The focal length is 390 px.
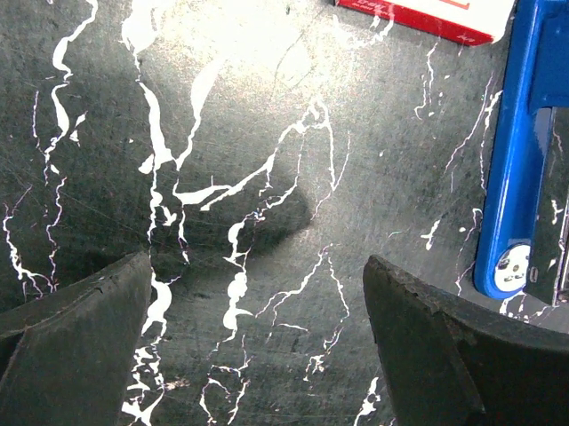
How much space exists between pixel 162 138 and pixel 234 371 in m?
0.115

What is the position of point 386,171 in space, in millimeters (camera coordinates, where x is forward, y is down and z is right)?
(178, -19, 46)

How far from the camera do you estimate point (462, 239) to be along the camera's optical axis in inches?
8.14

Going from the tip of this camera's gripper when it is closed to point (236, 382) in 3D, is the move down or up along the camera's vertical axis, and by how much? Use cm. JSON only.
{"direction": "down", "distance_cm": 6.4}

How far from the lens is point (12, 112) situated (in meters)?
0.121

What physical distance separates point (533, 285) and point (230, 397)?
0.161 meters

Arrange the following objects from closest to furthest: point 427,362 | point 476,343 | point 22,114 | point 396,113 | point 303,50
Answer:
1. point 476,343
2. point 427,362
3. point 22,114
4. point 303,50
5. point 396,113

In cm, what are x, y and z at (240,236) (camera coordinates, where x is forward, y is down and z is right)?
(16.3, 1.0, -1.9)

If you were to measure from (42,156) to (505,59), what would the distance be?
0.653ft

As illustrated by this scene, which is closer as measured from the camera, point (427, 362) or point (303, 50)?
point (427, 362)

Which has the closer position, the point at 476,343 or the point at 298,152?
the point at 476,343

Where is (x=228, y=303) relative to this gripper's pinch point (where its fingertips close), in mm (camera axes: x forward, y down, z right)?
(22, 22, -14)

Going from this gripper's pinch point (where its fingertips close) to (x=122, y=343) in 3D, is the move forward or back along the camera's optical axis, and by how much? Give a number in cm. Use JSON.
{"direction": "back", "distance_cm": 3.2}

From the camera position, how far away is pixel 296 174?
163mm

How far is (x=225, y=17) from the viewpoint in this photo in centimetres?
13.5

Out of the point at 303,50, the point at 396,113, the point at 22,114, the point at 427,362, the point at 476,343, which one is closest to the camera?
the point at 476,343

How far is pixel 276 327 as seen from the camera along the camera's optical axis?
0.184m

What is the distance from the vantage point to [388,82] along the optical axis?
165 millimetres

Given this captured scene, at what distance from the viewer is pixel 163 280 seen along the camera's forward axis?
0.516 ft

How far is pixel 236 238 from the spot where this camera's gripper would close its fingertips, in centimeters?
1.9

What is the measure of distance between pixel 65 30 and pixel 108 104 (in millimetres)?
26

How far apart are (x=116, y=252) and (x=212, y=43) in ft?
0.285

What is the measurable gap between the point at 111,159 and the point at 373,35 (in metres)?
0.113

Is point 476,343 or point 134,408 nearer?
point 476,343

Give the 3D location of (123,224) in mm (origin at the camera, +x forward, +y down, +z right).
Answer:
(145, 5, -62)

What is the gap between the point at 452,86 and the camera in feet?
0.577

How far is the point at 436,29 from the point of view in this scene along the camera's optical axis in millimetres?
158
